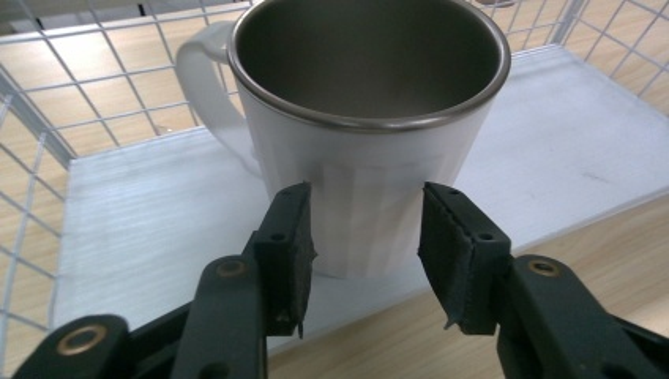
Weighing the white mug at (371, 125) against the spot at pixel (261, 183) for camera distance, the nearer is the white mug at (371, 125).
The spot at pixel (581, 108) has a depth from the camera of 10 inches.
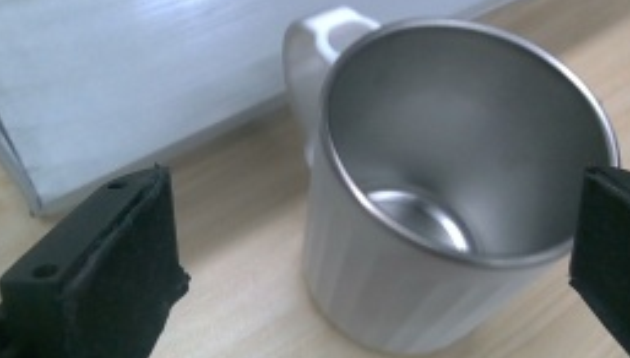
Weighing the mug at (442, 187) against the spot at pixel (599, 182) for camera distance, the nearer is the spot at pixel (599, 182).
The spot at pixel (516, 106) has a depth from the camera of 7 inches.
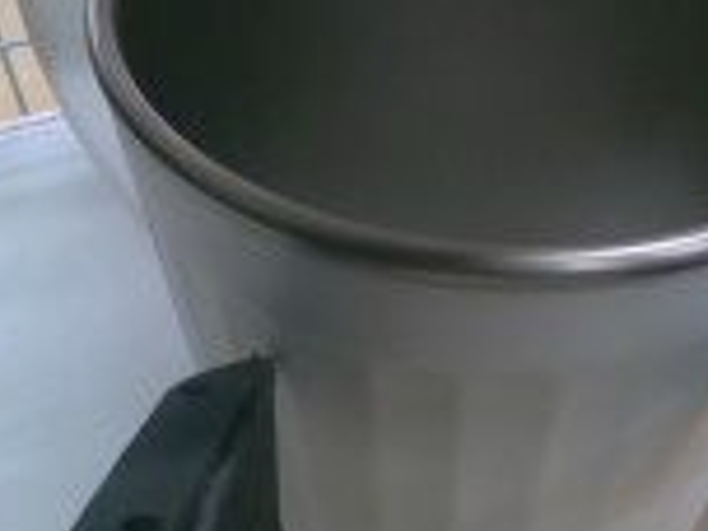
Weighing the spot at pixel (668, 407) against the spot at pixel (6, 333) for camera distance, the nearer is the spot at pixel (668, 407).
The mug at (496, 393) has a depth from the camera of 3 inches.
